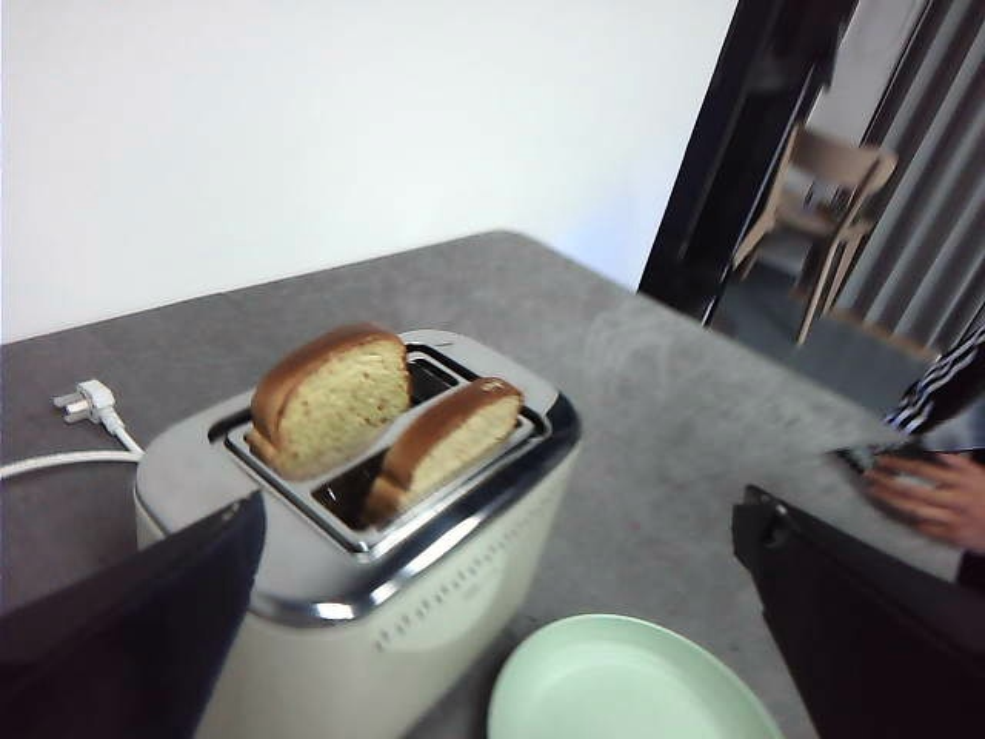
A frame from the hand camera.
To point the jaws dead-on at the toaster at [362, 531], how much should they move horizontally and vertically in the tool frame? 68 millimetres left, then 118 millimetres down
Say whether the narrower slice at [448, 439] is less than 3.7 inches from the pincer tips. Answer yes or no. no
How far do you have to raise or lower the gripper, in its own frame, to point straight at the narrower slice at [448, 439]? 85 millimetres down
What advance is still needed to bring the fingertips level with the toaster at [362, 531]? 172 millimetres
